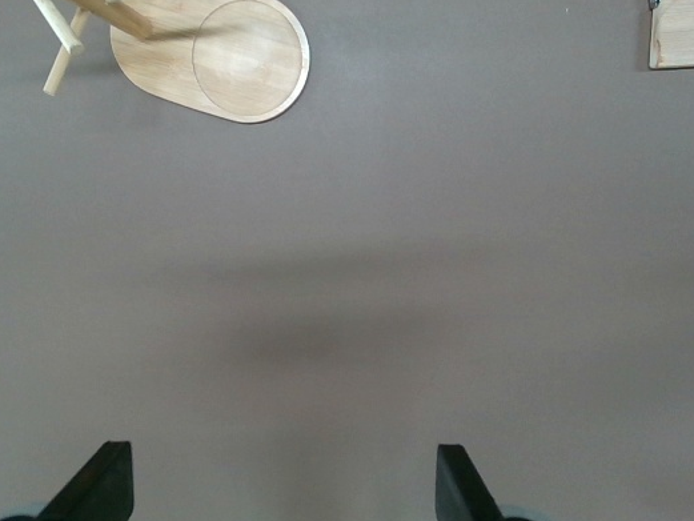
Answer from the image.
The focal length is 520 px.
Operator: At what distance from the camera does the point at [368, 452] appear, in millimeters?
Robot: roughly 672 mm
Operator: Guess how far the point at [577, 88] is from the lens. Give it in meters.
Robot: roughly 0.573 m
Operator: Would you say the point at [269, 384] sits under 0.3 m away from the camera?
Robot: no
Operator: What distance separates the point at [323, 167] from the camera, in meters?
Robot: roughly 0.585 m
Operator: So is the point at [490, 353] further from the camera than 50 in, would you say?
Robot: no
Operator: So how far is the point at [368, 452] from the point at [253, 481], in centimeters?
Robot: roughly 15.8 cm
